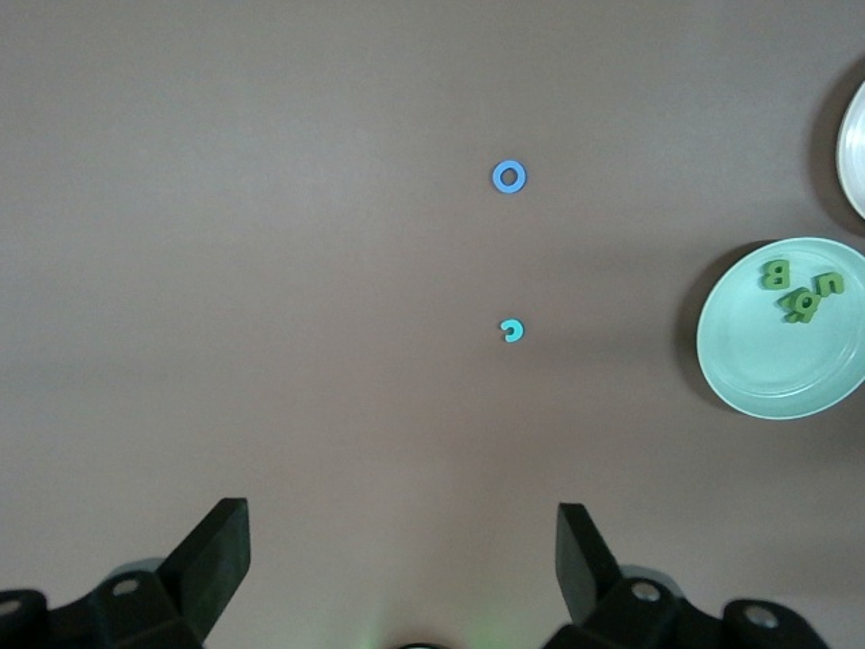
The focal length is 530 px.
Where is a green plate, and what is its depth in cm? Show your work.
Position in the image: (776, 368)
Opposite edges: (781, 241), (781, 418)
Size in pixels = 418 − 241 = 177 px
Real size ≈ 19.4 cm
Distance = focal length × real size / size in pixels = 530 × 19.4 / 177 = 58.1 cm
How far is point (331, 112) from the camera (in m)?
0.532
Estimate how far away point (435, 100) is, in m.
0.527
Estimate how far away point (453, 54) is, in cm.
51.6
